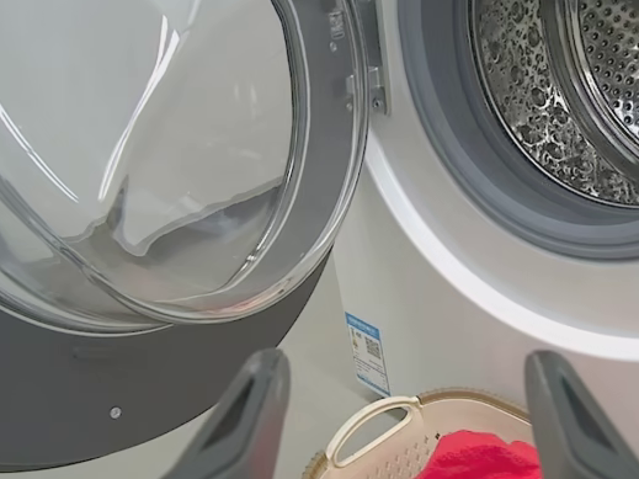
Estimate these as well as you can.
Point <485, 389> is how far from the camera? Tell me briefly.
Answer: Maybe 0.550 m.
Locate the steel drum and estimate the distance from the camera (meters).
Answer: <629, 56>, 0.736 m
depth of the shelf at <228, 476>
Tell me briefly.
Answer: I don't see a shelf.
